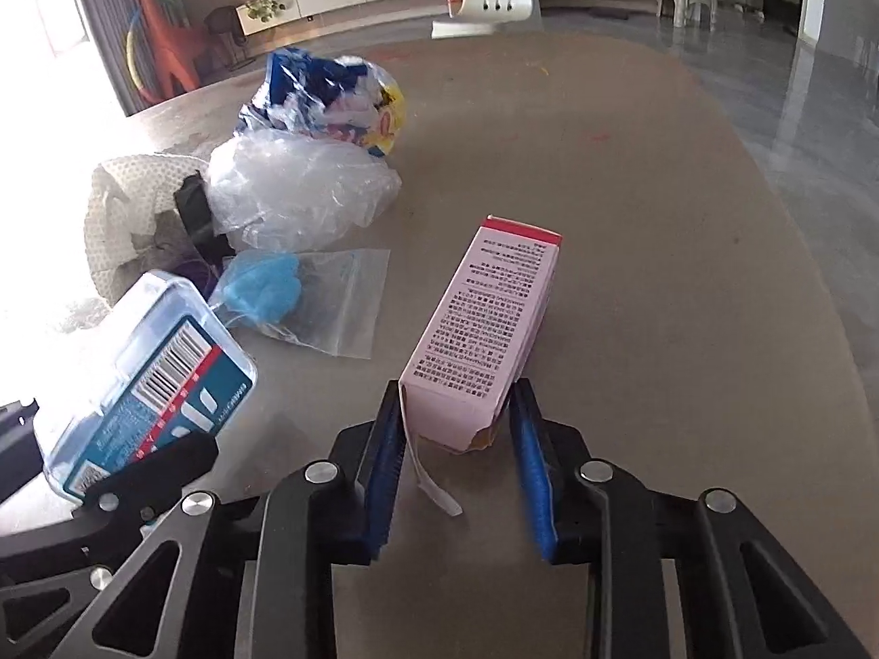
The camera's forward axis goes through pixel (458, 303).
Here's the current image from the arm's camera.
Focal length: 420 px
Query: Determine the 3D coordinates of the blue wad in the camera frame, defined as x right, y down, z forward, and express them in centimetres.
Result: (-8.5, -0.3, 16.8)
